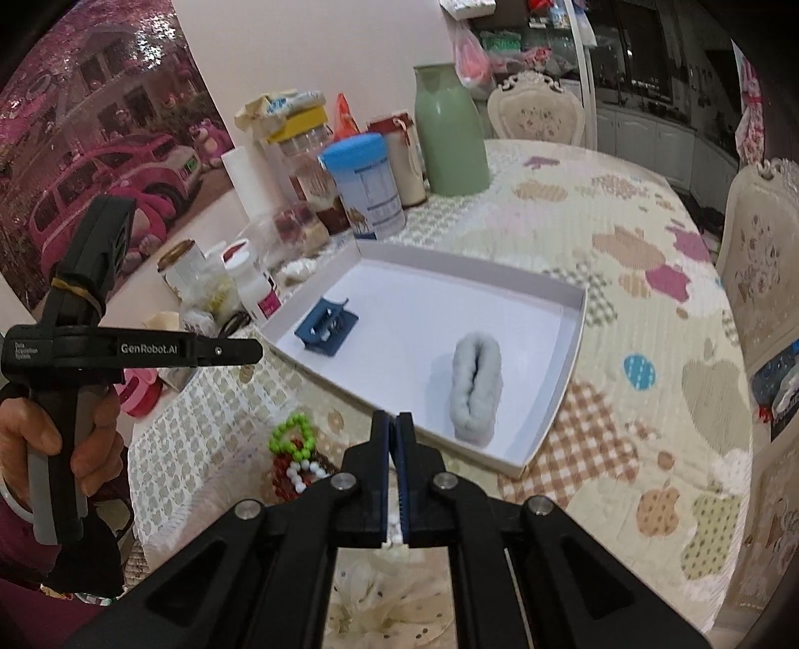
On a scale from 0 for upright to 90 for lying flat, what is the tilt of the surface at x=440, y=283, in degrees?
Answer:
about 88 degrees
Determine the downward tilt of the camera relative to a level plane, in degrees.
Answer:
about 44 degrees
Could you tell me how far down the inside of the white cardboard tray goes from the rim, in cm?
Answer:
about 2.5 cm
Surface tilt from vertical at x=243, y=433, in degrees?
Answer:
about 90 degrees
